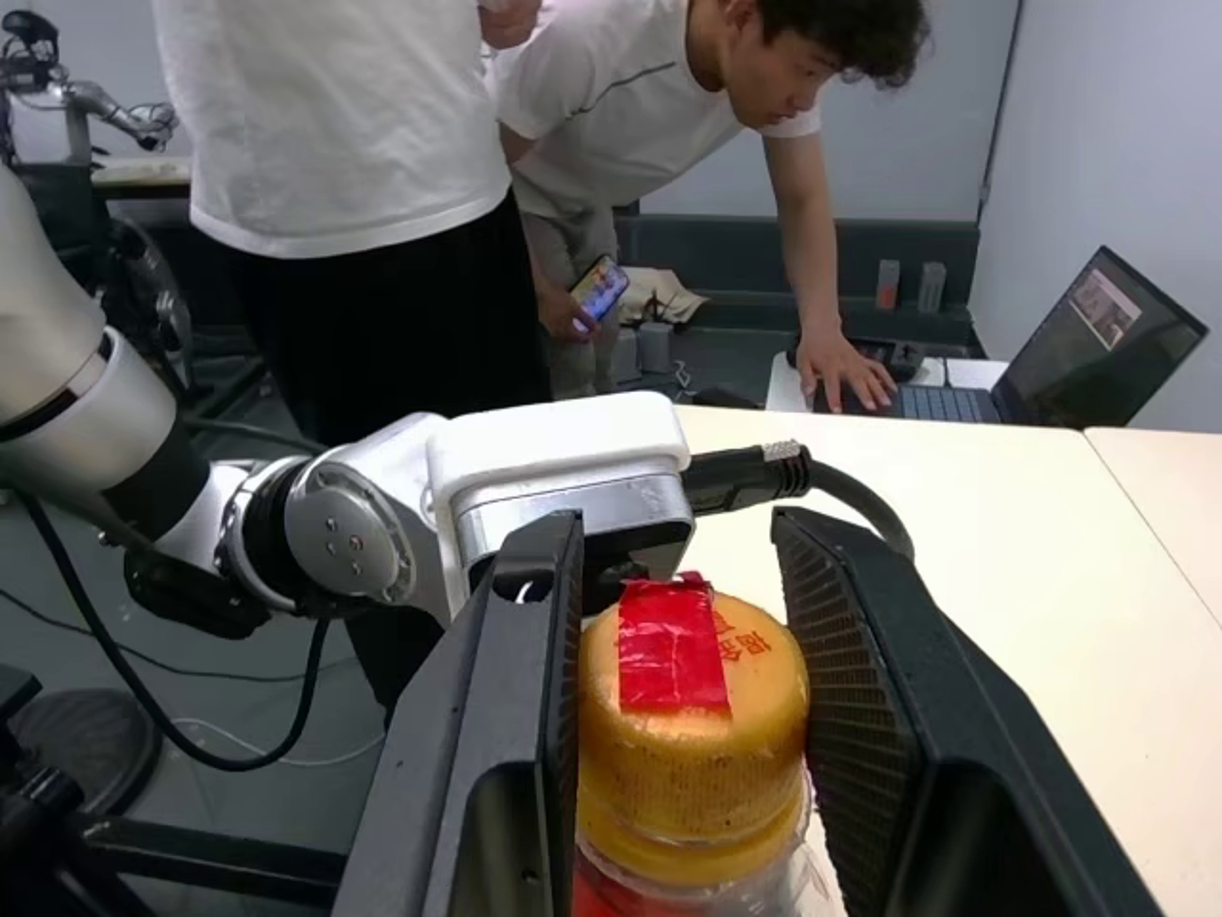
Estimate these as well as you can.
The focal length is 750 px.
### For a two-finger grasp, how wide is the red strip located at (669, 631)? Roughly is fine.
0.01 m

